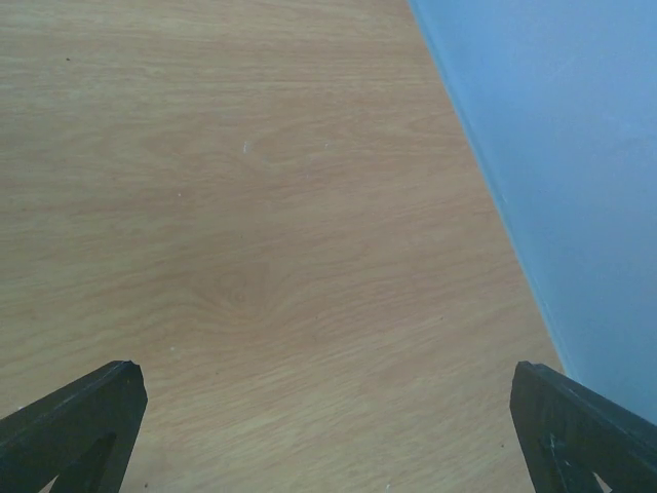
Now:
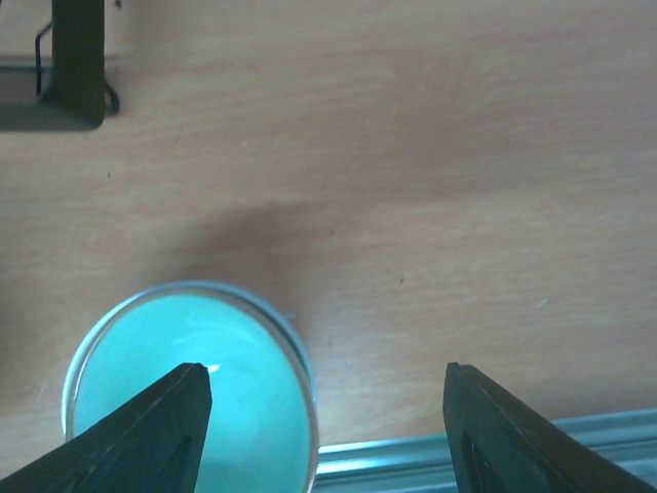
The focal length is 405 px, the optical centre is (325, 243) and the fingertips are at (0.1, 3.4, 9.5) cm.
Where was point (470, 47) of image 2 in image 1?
[264, 258]
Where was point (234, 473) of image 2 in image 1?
out of view
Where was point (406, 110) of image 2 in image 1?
[212, 327]
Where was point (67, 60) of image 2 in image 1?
out of view
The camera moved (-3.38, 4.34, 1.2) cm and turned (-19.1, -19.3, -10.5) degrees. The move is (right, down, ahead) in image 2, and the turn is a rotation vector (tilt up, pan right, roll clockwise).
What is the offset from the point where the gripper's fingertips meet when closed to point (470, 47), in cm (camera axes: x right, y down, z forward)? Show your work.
In image 1: (264, 258)
Lens distortion: small
Corrected for the turn = (264, 258) rotated by (19.1, 19.3, 10.5) degrees = (414, 119)
Disparity in y = 119 - 47 = 72 px
Pixels from centre = 119 - 243 = -124 px
Depth = (focal length × move down - pixels from centre × move ahead) / disparity = (405 × 4.34 - (-124) × 1.2) / 72 = (1757.7 - (-148.8)) / 72 = 1906.5 / 72 = 26.5 cm
Right of the camera ≈ 9.6 cm
Down from the camera ≈ -13.0 cm
Offset = (right, down, depth) - fingertips = (9.6, -13.0, 26.5) - (0.1, 3.4, 9.5) = (9.5, -16.4, 17.0) cm
Between the fingers? no
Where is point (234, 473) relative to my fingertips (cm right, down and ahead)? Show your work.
In image 1: out of view, so can't triangulate
Depth by eye ≈ 20.6 cm
Right of the camera ≈ -4.7 cm
Down from the camera ≈ 11.9 cm
Offset = (right, down, depth) - fingertips = (-4.7, 11.9, 20.6) - (0.1, 3.4, 9.5) = (-4.8, 8.5, 11.1) cm
Between the fingers? no
